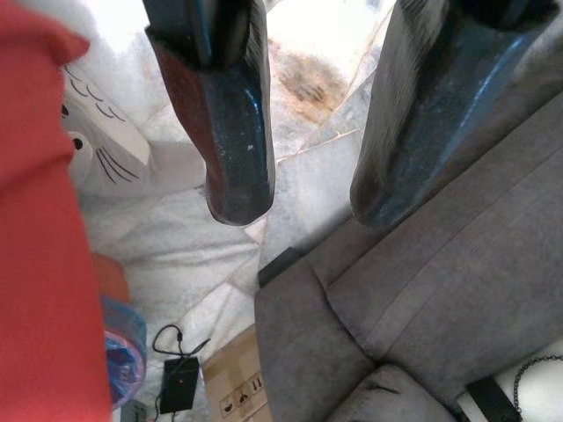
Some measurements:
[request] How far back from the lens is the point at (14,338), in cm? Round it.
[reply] 26 cm
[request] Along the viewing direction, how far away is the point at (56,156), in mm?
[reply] 365 mm
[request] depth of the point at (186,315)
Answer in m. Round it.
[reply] 0.96 m
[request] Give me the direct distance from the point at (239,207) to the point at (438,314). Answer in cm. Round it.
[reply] 62 cm
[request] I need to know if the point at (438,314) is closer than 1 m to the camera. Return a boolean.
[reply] true
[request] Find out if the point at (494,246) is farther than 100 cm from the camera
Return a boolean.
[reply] false
